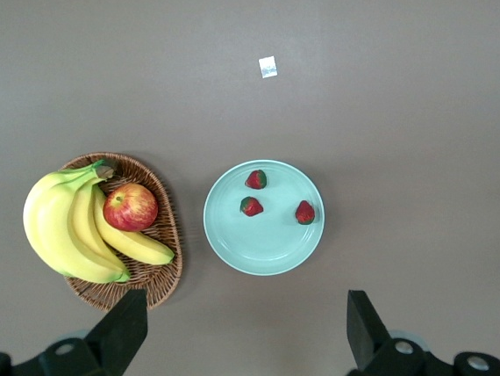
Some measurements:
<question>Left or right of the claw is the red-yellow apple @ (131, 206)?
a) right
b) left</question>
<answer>b</answer>
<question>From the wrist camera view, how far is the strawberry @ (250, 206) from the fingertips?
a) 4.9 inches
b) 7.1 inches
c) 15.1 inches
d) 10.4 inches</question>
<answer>c</answer>
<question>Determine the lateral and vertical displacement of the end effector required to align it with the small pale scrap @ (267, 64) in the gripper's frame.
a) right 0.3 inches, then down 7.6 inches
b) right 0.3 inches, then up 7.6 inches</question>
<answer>b</answer>
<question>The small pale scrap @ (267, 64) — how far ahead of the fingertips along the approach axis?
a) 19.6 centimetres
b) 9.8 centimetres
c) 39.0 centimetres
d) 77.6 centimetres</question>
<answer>c</answer>
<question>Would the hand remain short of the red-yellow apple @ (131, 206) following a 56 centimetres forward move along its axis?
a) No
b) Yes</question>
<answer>a</answer>
